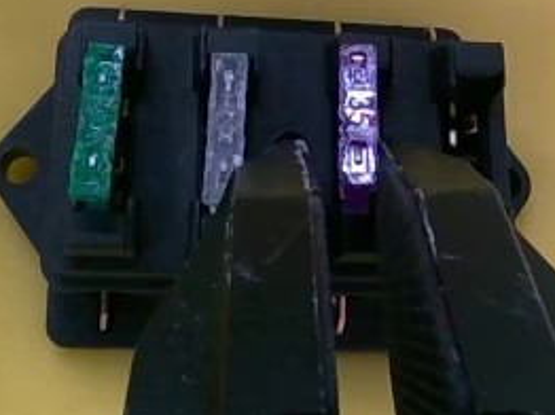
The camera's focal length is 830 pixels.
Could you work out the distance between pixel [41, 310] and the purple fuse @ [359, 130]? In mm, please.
Around 50 millimeters, point to point.
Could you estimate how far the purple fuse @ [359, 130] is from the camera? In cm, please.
Roughly 11.1 centimeters from the viewpoint.
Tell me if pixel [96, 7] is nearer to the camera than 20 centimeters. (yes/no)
Yes
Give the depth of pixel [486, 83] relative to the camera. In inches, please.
I'd say 4.7 inches.
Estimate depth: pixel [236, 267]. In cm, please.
Its depth is about 7.1 centimeters.
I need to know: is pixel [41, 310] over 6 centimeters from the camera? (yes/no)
Yes
